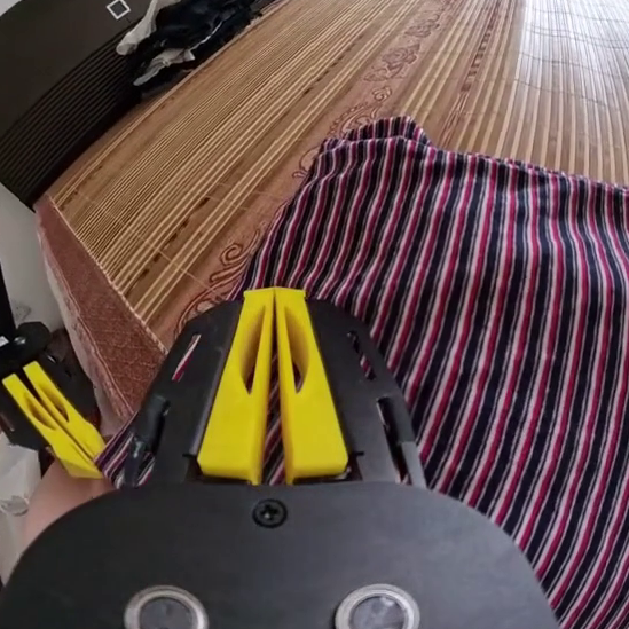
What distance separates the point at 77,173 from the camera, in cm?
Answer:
Roughly 90.6cm
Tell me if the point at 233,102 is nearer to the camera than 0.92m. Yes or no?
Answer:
Yes
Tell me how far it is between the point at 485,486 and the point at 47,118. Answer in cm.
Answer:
Roughly 189.4cm
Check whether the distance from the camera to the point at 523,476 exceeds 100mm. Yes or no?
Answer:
Yes
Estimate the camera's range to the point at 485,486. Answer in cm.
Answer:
Roughly 15.9cm
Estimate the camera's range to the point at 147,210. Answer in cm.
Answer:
Roughly 51.8cm
